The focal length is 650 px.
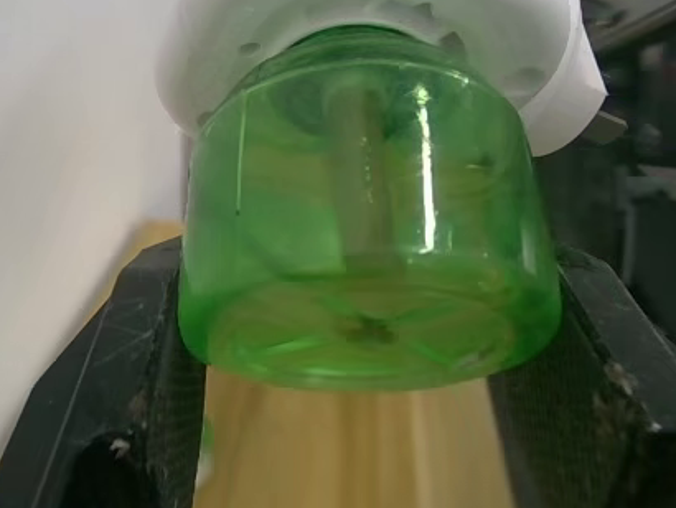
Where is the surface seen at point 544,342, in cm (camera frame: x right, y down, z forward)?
(2.2, 0.9, 7.4)

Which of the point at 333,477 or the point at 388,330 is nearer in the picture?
the point at 388,330

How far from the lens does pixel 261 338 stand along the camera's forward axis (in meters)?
0.07

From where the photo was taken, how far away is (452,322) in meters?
0.07

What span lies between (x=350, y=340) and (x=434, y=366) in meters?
0.01

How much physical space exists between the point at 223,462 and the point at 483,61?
1.184ft

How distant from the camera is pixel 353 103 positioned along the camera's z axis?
6.6 cm

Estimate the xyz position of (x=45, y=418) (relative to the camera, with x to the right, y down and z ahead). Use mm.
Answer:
(-27, 15, 60)

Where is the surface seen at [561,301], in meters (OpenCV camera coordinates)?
(0.024, 0.005, 0.075)

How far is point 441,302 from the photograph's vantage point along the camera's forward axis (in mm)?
65

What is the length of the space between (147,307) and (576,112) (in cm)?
6.6

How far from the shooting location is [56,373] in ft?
0.21

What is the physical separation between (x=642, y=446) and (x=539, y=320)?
0.048 feet

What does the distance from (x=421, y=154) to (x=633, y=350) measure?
0.03 m

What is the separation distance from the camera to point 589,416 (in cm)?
6.9

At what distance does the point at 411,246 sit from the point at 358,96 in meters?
0.02

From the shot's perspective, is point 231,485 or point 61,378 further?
point 231,485

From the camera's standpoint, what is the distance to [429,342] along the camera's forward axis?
73mm

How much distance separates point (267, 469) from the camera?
39.7 centimetres

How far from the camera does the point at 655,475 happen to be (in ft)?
0.21

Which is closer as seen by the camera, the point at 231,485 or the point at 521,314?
the point at 521,314
